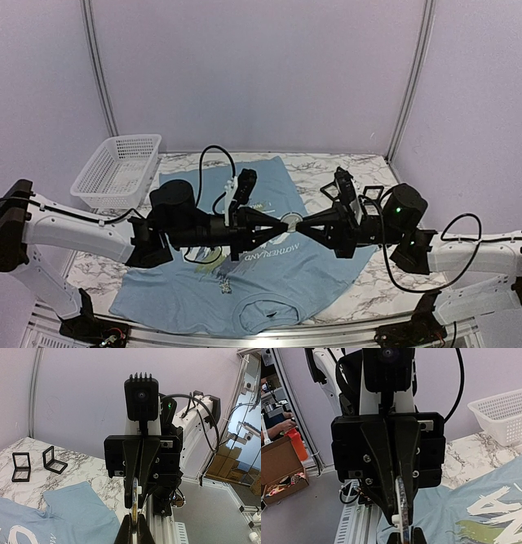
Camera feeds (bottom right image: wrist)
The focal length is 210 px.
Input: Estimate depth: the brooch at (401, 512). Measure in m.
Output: 0.102 metres, roughly.
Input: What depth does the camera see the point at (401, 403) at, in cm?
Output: Close to 18.7 centimetres.
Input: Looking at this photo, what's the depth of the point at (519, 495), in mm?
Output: 398 millimetres or so.
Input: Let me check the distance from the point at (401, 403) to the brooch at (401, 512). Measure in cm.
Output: Best guess: 11.2 centimetres.
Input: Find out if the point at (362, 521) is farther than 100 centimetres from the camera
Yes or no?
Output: No.
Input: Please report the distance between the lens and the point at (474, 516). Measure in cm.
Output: Its depth is about 39.8 centimetres.
